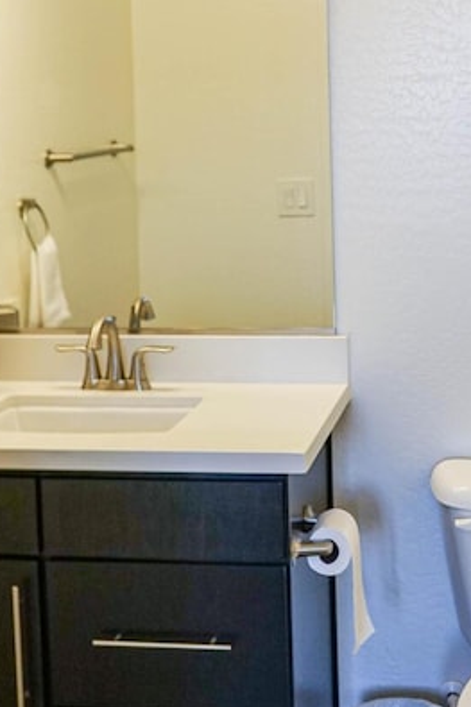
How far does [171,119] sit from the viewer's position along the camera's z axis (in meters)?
2.93

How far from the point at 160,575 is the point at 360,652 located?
68cm

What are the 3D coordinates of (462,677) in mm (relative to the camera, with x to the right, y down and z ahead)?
(474, 671, 3000)

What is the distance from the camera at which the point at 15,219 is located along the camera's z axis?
3069 mm

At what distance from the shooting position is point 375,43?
2.80 metres

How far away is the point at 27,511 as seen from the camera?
258 centimetres

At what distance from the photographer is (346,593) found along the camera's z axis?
9.83 ft

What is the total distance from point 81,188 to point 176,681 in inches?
41.3

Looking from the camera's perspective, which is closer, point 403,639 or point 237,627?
point 237,627

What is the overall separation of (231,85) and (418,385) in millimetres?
725

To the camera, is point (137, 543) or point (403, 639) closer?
point (137, 543)

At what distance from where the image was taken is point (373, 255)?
288 centimetres

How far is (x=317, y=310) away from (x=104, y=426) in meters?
0.49

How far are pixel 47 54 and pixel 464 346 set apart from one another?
3.51 ft

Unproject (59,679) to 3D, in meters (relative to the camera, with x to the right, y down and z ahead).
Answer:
(-0.31, 0.58, 2.62)

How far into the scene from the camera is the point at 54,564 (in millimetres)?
2587

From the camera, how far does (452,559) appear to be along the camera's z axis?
276 centimetres

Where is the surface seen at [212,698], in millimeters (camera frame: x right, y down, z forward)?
(-38, 599, 2546)

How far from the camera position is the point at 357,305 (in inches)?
115

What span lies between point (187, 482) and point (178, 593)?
20 cm
